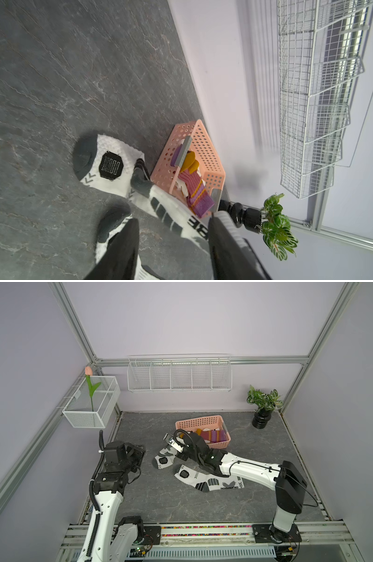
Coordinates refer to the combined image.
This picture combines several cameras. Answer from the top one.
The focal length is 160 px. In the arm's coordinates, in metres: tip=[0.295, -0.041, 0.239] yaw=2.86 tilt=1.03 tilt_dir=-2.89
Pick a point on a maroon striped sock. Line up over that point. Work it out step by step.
Maroon striped sock: pixel (195, 191)
Spot straight below the gripper: (42, 175)
Error right in the picture ≈ 0.381 m
Error up in the picture ≈ -0.120 m
Picture right, in the arm's axes = (cos(yaw), sin(yaw)) = (cos(2.86), sin(2.86)) = (-0.961, 0.278)
Picture up, in the arm's axes = (-sin(yaw), cos(yaw)) = (-0.278, -0.961)
Move = error right * picture right + error up * picture up = 0.381 * (-0.961, 0.278) + (-0.120) * (-0.278, -0.961) = (-0.333, 0.221) m
New position = tip + move = (0.295, -0.041) + (-0.333, 0.221) = (-0.038, 0.180) m
Distance to move = sqrt((-0.333)^2 + 0.221^2) = 0.400 m
Lined up before moving (within 0.02 m)? 0.400 >= 0.02, so no
